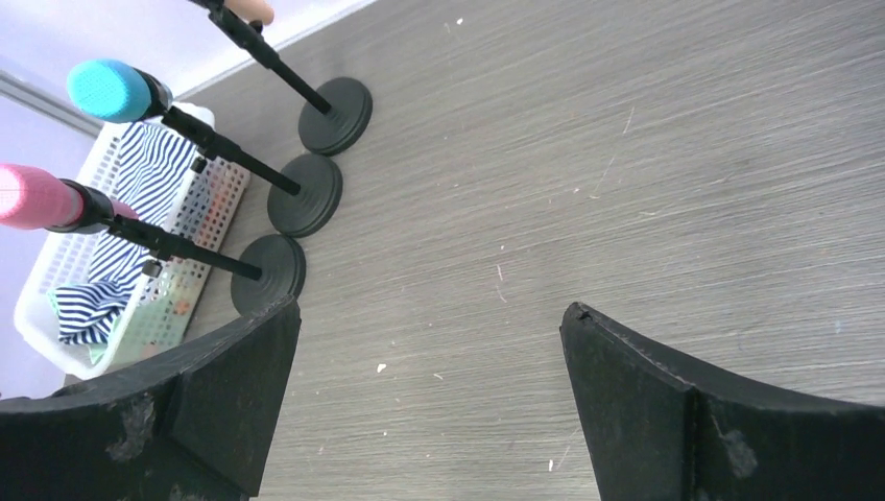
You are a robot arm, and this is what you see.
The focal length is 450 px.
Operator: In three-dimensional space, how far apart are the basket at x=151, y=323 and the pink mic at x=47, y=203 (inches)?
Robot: 10.6 in
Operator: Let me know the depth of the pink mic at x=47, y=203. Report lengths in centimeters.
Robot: 30.8 cm
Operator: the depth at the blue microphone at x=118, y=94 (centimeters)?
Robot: 30.2 cm
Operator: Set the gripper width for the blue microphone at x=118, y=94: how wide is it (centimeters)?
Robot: 4.1 cm
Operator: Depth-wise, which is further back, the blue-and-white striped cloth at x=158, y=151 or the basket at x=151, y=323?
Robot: the blue-and-white striped cloth
